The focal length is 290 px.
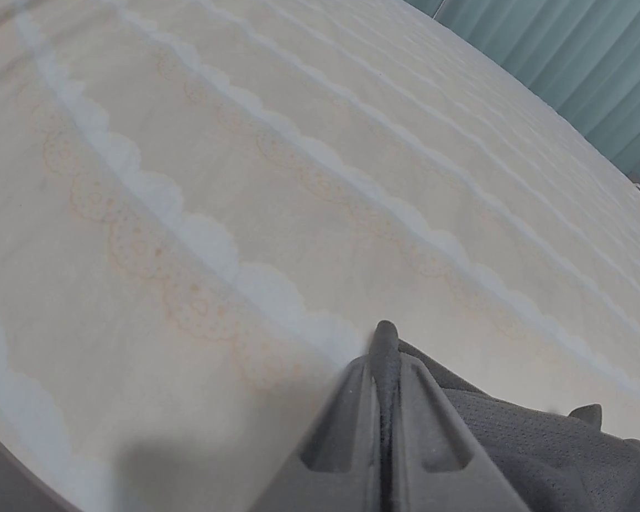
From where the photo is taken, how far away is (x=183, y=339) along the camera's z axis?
0.275 feet

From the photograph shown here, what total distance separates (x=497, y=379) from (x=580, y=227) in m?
0.244

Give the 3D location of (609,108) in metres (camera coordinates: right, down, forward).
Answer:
(1.353, -0.676, 0.801)

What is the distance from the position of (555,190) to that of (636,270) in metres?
0.179

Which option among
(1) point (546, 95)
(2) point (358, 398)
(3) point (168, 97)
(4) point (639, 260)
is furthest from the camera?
(1) point (546, 95)

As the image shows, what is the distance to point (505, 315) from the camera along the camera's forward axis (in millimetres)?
127

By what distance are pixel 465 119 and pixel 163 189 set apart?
0.920 feet

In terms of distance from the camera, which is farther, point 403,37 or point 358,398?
point 403,37

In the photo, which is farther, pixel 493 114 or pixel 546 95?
pixel 546 95

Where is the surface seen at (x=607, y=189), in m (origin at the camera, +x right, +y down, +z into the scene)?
(0.595, -0.121, 0.400)

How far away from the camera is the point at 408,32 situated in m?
0.411

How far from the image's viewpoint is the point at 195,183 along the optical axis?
11.3 cm

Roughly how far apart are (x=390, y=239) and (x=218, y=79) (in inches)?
5.40

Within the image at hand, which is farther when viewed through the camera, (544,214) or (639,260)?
(639,260)

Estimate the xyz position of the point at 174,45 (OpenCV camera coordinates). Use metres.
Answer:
(-0.105, -0.134, 0.156)

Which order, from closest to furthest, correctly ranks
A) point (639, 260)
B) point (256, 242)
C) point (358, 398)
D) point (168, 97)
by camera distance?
point (358, 398)
point (256, 242)
point (168, 97)
point (639, 260)

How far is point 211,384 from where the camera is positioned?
8.0cm

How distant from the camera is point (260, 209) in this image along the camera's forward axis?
11.7 cm

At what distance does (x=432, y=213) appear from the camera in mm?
150

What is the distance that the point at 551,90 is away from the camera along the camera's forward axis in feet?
3.081

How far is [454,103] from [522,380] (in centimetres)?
28.8

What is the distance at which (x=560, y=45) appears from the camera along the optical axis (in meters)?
0.781
